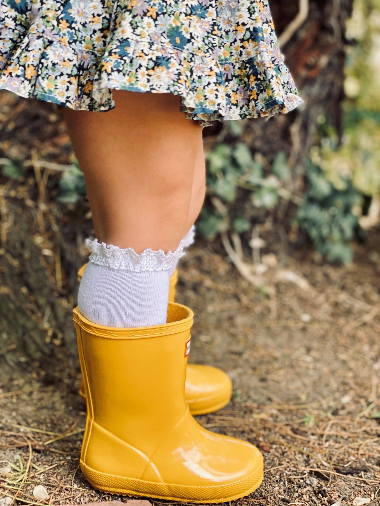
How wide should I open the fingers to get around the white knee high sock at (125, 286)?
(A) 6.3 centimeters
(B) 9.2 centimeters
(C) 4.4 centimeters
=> B
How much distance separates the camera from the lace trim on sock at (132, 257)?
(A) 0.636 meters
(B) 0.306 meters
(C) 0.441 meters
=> A
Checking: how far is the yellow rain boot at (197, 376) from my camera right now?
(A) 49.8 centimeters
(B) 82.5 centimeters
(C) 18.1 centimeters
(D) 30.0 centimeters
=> B
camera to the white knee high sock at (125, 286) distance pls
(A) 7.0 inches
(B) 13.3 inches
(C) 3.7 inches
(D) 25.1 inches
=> D
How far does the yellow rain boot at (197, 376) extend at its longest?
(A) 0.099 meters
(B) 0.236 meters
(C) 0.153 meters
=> B
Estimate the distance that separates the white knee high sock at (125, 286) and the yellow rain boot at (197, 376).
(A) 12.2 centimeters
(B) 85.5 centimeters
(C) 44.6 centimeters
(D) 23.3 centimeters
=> D
